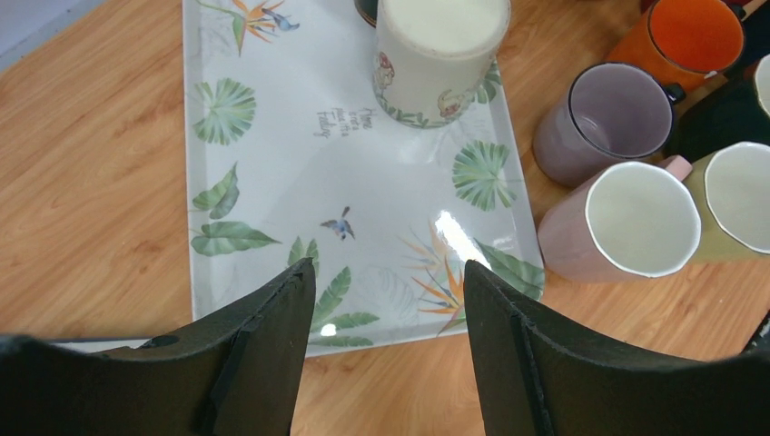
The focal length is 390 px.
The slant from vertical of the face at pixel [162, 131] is 90°.
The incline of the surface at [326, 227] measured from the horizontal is 0°.
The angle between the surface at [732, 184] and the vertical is 79°.
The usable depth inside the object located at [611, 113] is 3 in.
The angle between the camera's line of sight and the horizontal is 76°.
